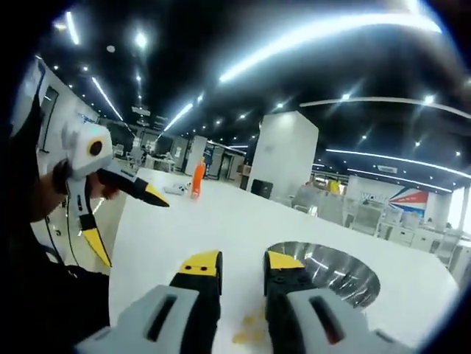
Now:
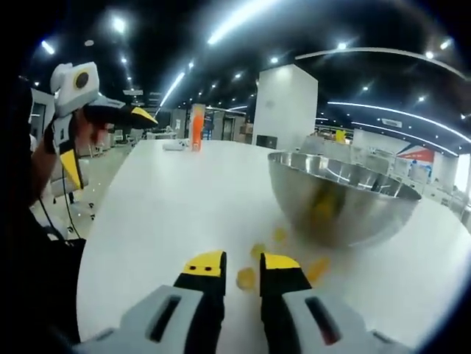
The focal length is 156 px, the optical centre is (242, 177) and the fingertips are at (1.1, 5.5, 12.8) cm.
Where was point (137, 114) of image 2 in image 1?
[151, 193]
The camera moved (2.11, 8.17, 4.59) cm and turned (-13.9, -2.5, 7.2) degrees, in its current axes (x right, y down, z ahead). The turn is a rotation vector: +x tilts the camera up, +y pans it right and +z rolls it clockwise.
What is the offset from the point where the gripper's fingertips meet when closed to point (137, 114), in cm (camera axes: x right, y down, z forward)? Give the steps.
Same point in image 1: (151, 193)
Lens distortion: too large to triangulate
Estimated depth ≈ 17.4 cm
Right of the camera ≈ -15.1 cm
Down from the camera ≈ -9.1 cm
Offset = (right, down, depth) − fingertips = (-15.1, -9.1, 17.4) − (1.1, 5.5, 12.8) = (-16.2, -14.6, 4.6) cm
Between the fingers? no
